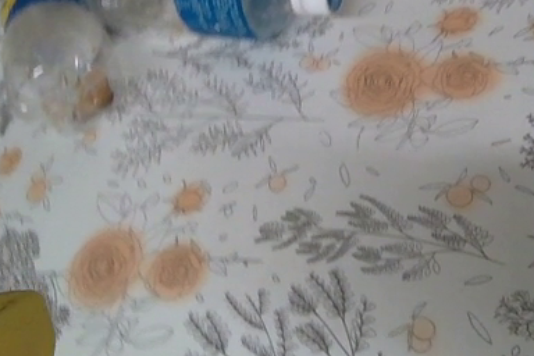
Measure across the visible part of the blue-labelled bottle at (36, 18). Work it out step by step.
True size ≈ 5.4 cm
Edges: (2, 22), (93, 14)
Size in pixels = √((93 − 2)² + (22 − 14)²) = 91 px
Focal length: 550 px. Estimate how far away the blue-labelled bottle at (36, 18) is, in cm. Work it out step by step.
Depth = focal length × true size ÷ size in pixels = 550 × 5.4 ÷ 91 = 32.6 cm
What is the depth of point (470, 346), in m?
0.209
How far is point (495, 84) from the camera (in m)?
0.273
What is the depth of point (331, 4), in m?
0.296
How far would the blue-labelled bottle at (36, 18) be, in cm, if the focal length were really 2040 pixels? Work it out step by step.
Depth = focal length × true size ÷ size in pixels = 2040 × 5.4 ÷ 91 = 121.1 cm
